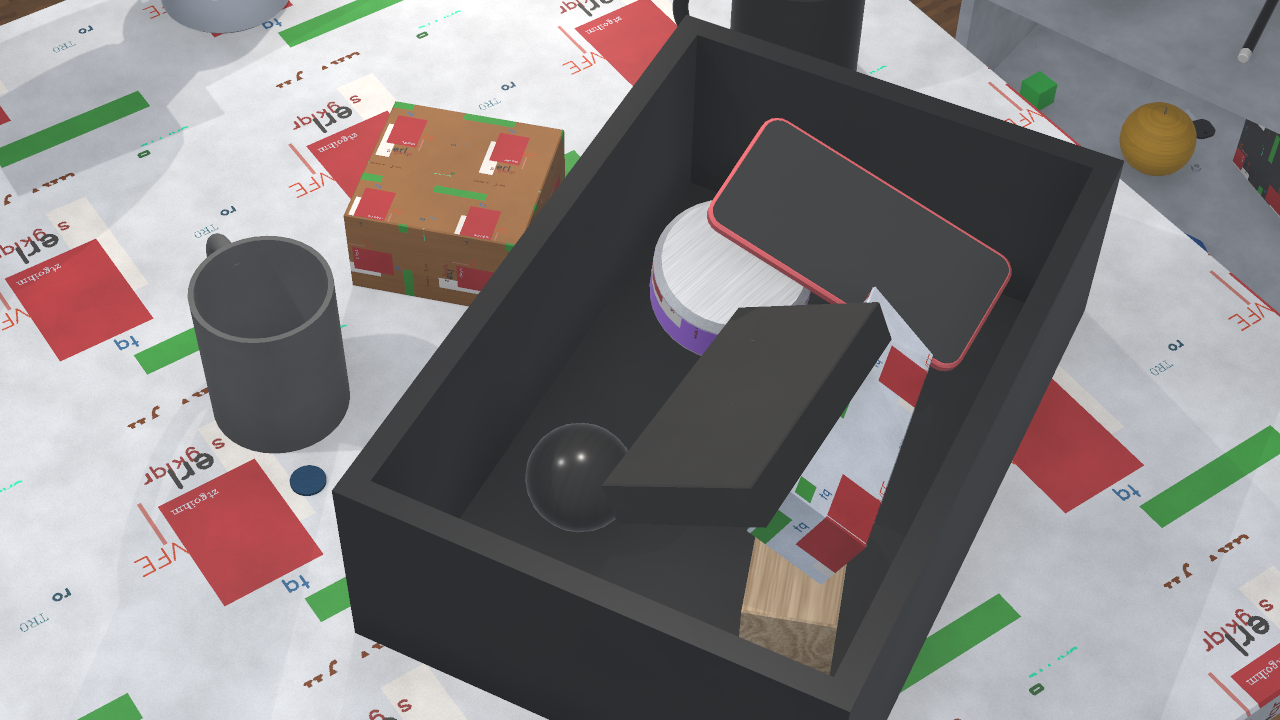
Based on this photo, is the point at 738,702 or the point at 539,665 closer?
the point at 738,702

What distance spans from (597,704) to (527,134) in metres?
0.370

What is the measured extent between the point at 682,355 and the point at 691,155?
0.140 metres

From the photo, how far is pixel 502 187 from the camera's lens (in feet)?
3.875

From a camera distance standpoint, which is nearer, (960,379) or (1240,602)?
(1240,602)

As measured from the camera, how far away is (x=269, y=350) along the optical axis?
3.497ft

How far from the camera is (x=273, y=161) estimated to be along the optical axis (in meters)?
1.276

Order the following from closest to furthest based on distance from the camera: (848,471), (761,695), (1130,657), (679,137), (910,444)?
(761,695)
(848,471)
(1130,657)
(910,444)
(679,137)

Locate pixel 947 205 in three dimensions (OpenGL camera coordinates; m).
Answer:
(0.174, 0.087, -1.179)

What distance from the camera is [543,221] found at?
3.541ft

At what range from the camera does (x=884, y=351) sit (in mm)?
1053

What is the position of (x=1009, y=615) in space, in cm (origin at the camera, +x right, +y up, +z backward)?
(19.0, -13.1, -106.9)

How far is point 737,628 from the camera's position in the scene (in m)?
1.058

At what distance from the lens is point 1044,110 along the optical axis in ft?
7.726

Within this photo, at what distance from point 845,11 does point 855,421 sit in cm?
34.5

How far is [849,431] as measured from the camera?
1.002 meters

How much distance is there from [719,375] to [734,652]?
16.0 cm
